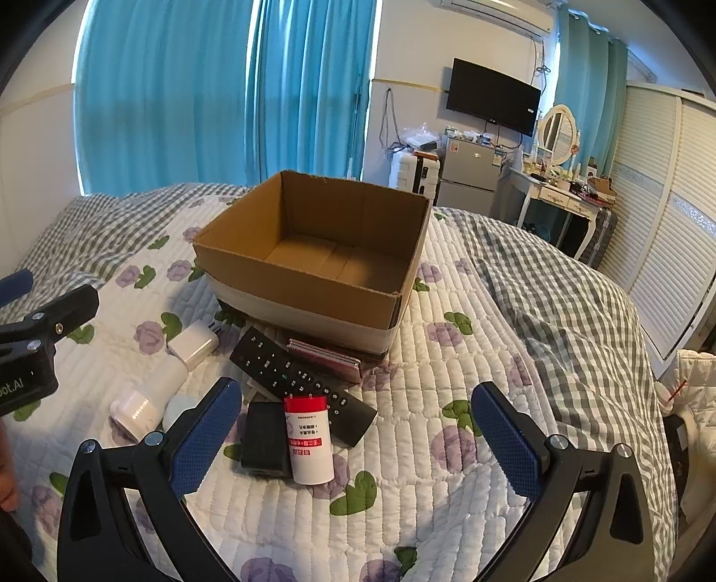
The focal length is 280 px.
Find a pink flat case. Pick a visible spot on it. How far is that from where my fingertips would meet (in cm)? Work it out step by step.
Where the fingertips would meet: pixel (359, 376), depth ~ 12.9 cm
Pink flat case: pixel (326, 353), depth ~ 23.9 cm
Forward = object depth - fingertip depth = 23.9 - 12.9 = 11.0 cm
Right of the fingertips ~ -2.8 cm
Down from the fingertips ~ 1.0 cm
Distance = sqrt(forward**2 + right**2 + down**2) = sqrt(11.0**2 + (-2.8)**2 + 1.0**2) = 11.4 cm
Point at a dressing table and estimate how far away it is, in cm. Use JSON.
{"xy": [564, 192], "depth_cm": 141.1}
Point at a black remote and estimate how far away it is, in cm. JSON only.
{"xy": [300, 381], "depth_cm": 24.2}
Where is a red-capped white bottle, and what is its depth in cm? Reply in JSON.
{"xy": [309, 440], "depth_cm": 18.8}
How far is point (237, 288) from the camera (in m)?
0.25
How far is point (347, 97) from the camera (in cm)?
166.2
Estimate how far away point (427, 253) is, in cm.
43.3
